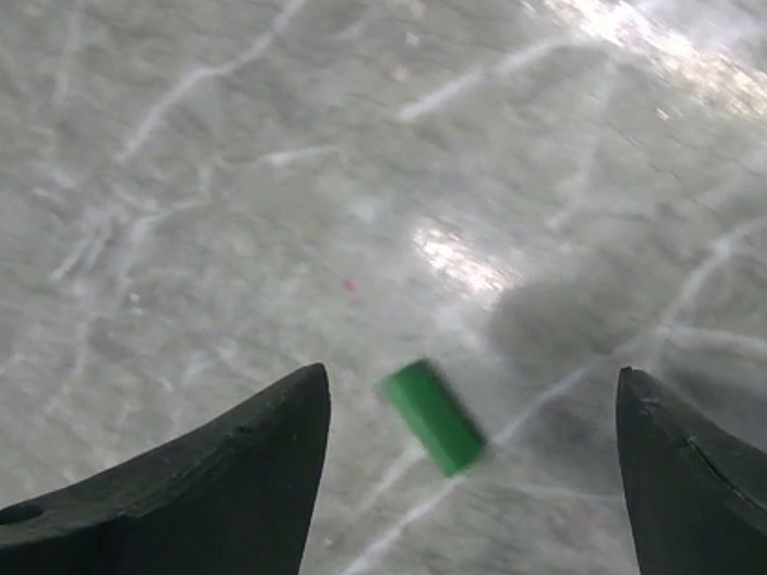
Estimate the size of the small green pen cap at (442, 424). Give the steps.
Actual span ≈ 3.0 cm
Opposite edges: (401, 369), (470, 461)
Apparent span = √((470 - 401)² + (461 - 369)²) = 115 px
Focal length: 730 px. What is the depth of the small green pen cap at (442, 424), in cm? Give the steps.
Distance from the camera = focal length × actual span / apparent span = 730 × 3.0 / 115 = 19.0 cm
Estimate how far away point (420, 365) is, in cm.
19.3
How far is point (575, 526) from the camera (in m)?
0.183
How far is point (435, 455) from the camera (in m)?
0.188
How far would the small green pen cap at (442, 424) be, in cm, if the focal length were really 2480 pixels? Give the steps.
Distance from the camera = focal length × actual span / apparent span = 2480 × 3.0 / 115 = 64.7 cm
